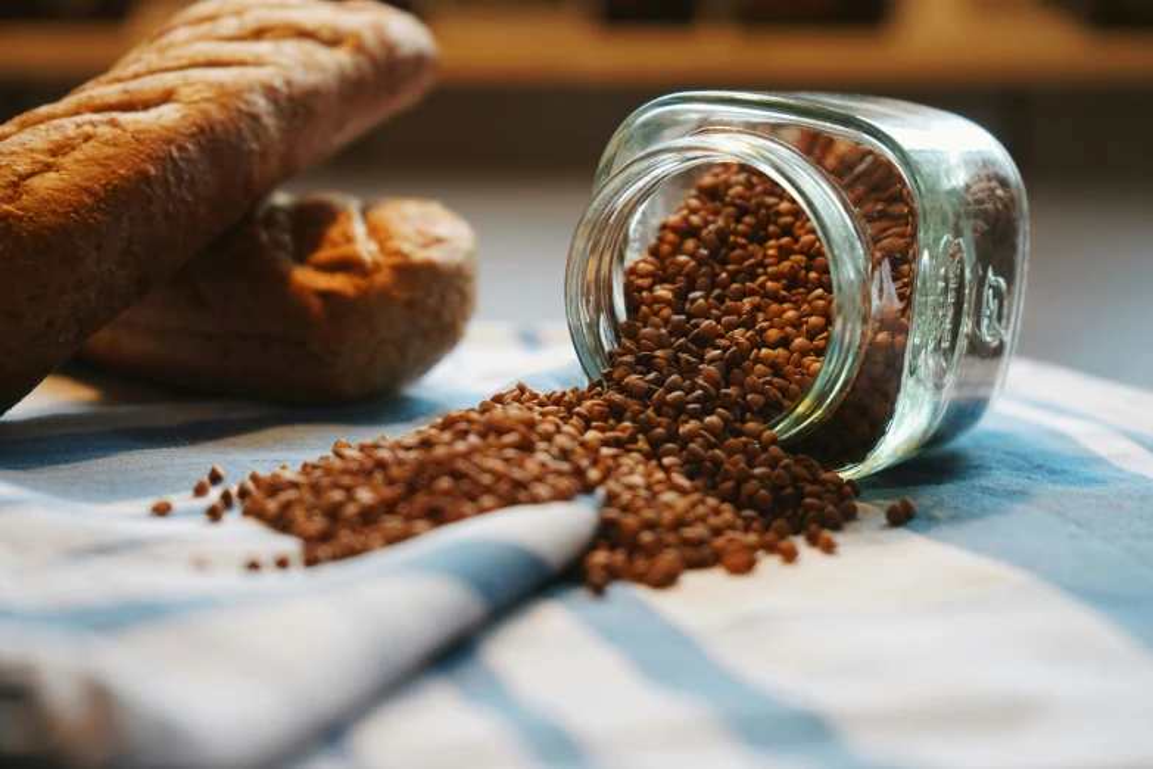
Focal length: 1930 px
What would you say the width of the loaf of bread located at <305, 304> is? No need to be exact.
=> 7 centimeters wide.
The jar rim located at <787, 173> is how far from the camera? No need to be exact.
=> Estimated at 51 centimeters.
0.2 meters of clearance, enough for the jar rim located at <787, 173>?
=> yep
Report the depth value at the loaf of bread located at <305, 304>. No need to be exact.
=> 62 centimeters, roughly.
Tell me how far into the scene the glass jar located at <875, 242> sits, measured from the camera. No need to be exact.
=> It's about 52 centimeters away.
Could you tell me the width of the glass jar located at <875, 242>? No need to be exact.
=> The glass jar located at <875, 242>: about 9 centimeters.
